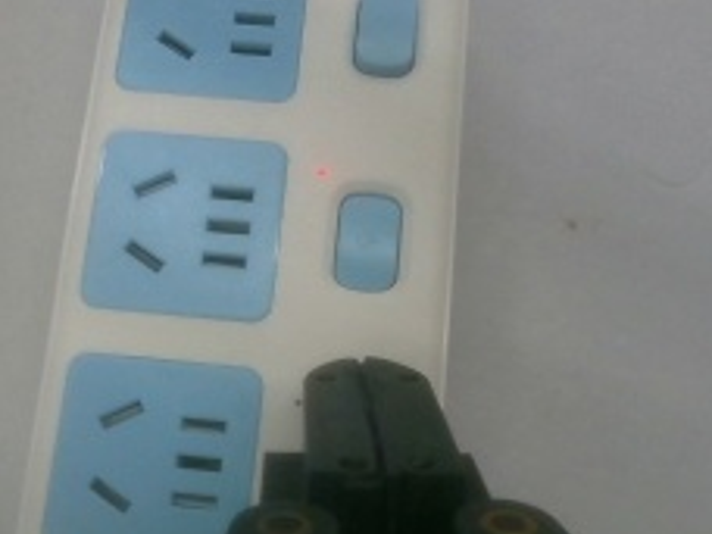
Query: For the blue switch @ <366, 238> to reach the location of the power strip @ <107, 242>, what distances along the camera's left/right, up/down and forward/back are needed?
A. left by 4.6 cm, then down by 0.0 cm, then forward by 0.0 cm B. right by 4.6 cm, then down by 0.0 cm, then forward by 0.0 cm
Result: A.
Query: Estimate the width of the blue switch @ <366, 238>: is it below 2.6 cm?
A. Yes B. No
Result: A.
